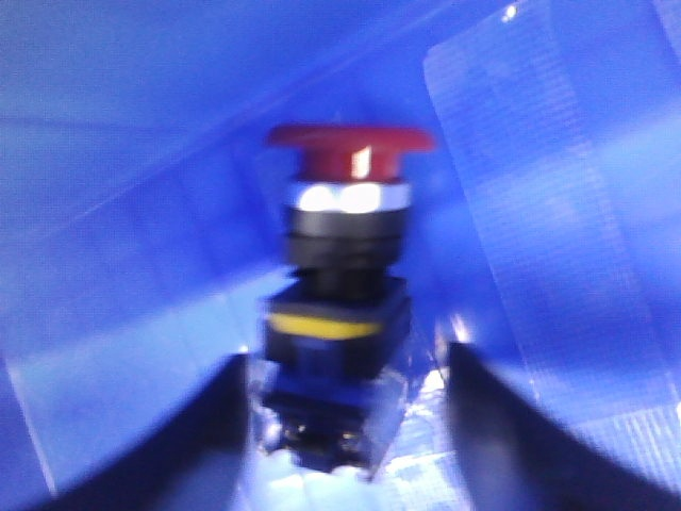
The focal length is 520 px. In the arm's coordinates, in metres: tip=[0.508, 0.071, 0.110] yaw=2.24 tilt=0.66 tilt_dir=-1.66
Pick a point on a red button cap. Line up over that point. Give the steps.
Red button cap: pixel (346, 153)
Spot straight below the gripper: (350, 387)
Offset right in the picture ≈ 0.005 m
Offset up in the picture ≈ 0.050 m
Picture right, in the arm's axes = (cos(yaw), sin(yaw)) = (cos(2.24), sin(2.24)) = (-0.620, 0.784)
Picture up, in the arm's axes = (-sin(yaw), cos(yaw)) = (-0.784, -0.620)
Move = offset right × picture right + offset up × picture up = 0.005 × (-0.620, 0.784) + 0.050 × (-0.784, -0.620) = (-0.042, -0.027) m
Goal = tip + move = (0.508, 0.071) + (-0.042, -0.027) = (0.466, 0.044) m
Distance to move = √((-0.042)² + (-0.027)²) = 0.050 m
Lined up to begin with (within 0.02 m)? 0.050 ≥ 0.02, so no
